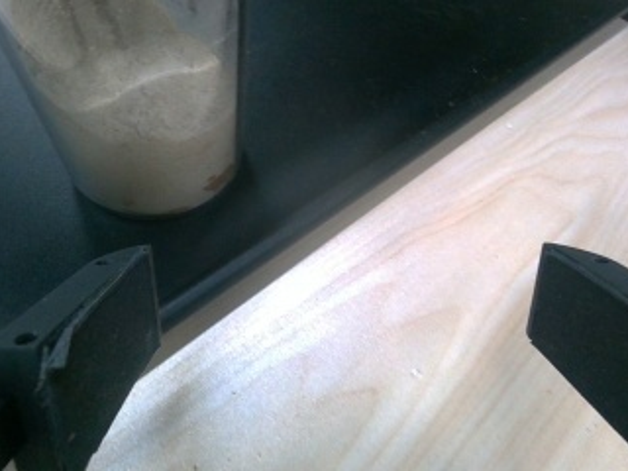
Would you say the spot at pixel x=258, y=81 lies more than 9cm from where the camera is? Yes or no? yes
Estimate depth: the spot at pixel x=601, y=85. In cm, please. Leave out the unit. 22.8
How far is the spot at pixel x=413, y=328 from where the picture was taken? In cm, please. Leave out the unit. 14.4
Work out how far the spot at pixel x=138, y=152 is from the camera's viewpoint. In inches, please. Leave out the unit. 4.4
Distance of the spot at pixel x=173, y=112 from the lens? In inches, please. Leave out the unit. 4.3
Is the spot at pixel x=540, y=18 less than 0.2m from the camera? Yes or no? no
